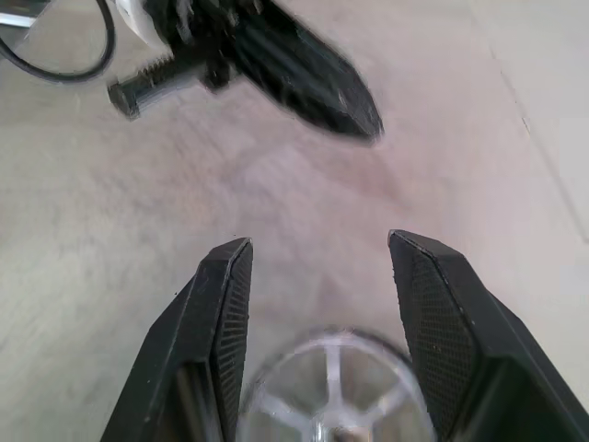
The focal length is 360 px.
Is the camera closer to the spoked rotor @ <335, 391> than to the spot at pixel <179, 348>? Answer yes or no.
No.
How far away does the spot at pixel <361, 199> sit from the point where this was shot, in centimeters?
20.8 cm.
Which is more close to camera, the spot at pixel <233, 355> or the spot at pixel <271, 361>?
The spot at pixel <233, 355>.
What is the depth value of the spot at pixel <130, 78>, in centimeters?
14.4 cm.
